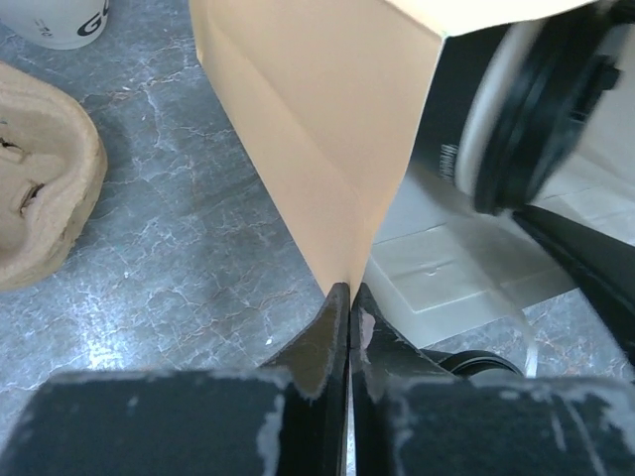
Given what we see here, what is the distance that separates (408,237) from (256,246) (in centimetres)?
15.5

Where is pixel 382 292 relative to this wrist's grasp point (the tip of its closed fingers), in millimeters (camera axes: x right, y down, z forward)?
(14, 2, 17)

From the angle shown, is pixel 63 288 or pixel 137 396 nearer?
pixel 137 396

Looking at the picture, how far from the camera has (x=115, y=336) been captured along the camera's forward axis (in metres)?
0.29

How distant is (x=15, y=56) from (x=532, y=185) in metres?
0.31

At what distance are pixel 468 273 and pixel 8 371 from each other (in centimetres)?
27.1

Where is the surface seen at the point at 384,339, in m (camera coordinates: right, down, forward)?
(0.015, 0.022, 0.091)

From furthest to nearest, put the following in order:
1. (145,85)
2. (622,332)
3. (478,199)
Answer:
(145,85) → (478,199) → (622,332)

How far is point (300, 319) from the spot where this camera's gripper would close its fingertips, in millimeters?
184

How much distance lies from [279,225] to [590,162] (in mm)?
209

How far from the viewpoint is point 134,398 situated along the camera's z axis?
33 mm

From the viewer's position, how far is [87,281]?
0.935 ft

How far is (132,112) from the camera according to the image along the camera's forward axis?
0.983 ft

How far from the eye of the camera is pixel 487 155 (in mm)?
146

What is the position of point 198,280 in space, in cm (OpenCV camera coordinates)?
(-8.1, 2.9, 30.6)

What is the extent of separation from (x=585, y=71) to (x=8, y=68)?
0.25 metres

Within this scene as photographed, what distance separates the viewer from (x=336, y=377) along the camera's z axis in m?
0.07

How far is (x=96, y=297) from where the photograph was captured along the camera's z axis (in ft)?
0.94

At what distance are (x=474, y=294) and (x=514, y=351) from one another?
0.878 ft

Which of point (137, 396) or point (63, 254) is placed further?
point (63, 254)

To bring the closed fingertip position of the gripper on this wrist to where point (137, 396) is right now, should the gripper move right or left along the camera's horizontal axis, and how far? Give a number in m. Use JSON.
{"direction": "left", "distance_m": 0.025}

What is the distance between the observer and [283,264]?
12.80 inches

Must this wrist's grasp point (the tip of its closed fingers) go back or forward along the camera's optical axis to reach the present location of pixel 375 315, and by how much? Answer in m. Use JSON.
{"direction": "back", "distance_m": 0.041}

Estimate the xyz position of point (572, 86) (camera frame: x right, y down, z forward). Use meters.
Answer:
(0.082, -0.048, 0.129)

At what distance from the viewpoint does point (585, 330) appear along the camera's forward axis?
421mm

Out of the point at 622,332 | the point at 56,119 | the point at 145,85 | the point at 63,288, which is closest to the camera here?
the point at 622,332

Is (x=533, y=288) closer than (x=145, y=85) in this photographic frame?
Yes
